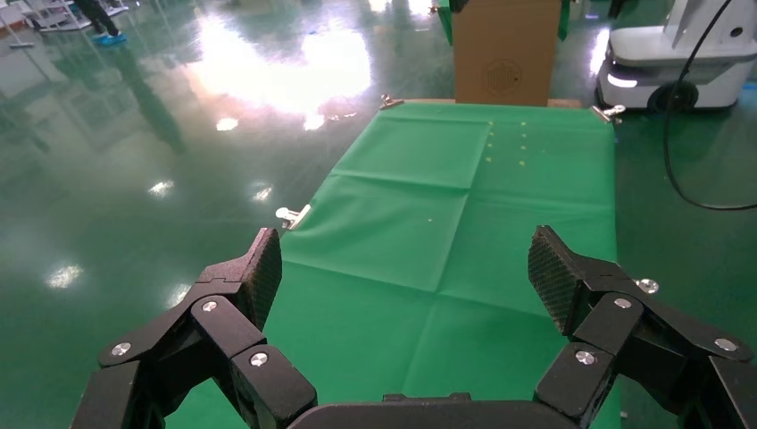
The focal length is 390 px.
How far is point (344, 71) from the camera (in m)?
2.914
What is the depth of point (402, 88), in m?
2.634
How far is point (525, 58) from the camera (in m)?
1.493
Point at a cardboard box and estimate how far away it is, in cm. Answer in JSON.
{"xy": [503, 29], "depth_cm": 143.0}
